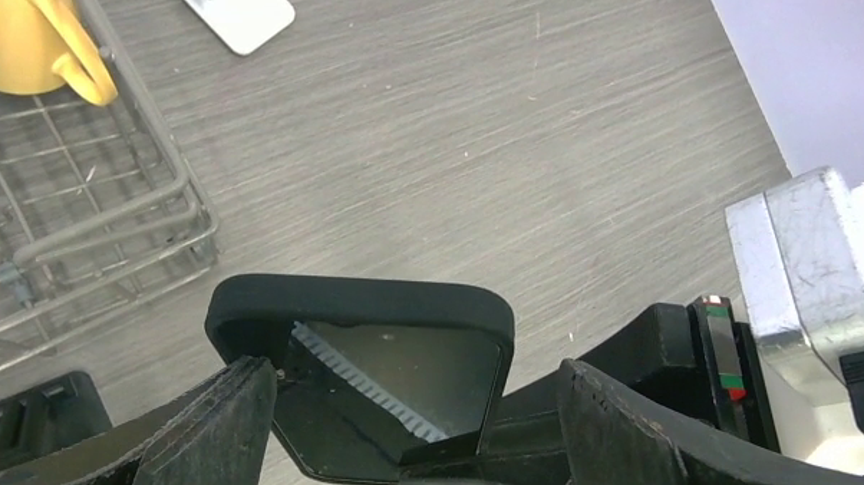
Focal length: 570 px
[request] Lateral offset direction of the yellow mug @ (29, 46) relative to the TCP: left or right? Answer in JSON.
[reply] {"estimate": "left"}
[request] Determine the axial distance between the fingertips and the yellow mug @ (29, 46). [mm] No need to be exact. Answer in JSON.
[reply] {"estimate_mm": 247}
